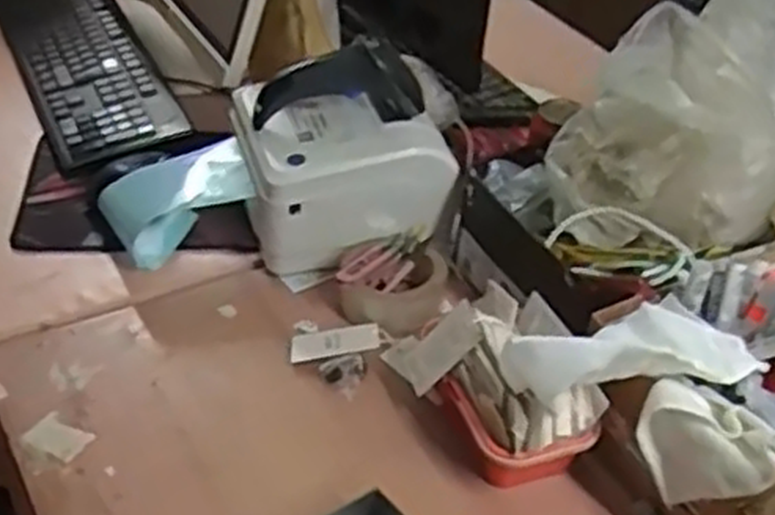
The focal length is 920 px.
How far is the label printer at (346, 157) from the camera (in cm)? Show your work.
Edges: (249, 220), (455, 157)
Physical span ≈ 21.4 cm
Span in pixels = √((455 - 249)² + (220 - 157)²) = 215 px
Depth = focal length × physical span / span in pixels = 920 × 21.4 / 215 = 91.6 cm
